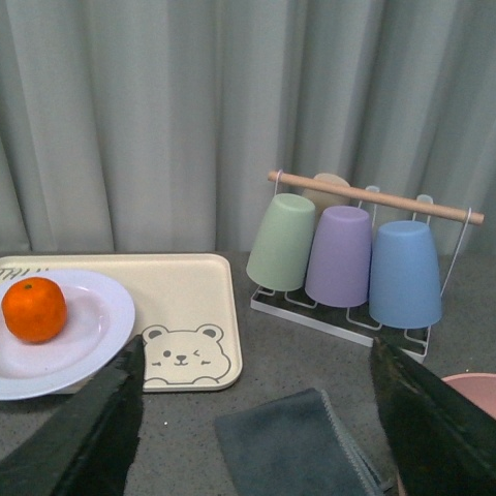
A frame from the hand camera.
fingertips—the orange distance?
A. 92.4 centimetres B. 9.8 centimetres C. 20.7 centimetres D. 43.7 centimetres
D

